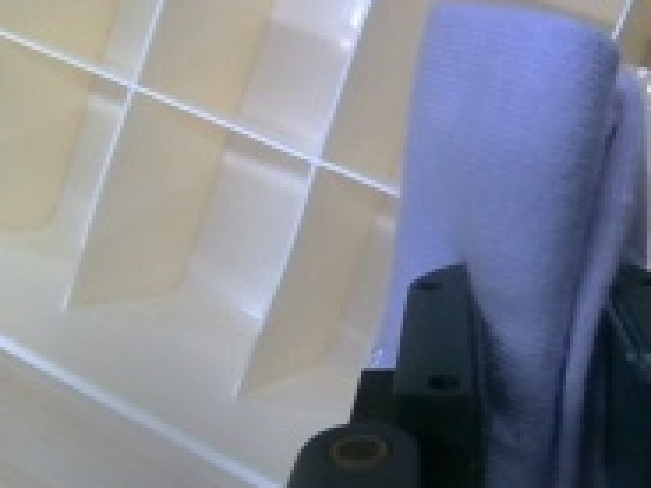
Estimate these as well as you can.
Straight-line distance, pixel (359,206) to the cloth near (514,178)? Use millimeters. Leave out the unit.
132

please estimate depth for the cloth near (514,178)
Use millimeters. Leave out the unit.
90

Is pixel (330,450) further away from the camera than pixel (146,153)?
Nope

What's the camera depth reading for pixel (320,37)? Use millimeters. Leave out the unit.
244

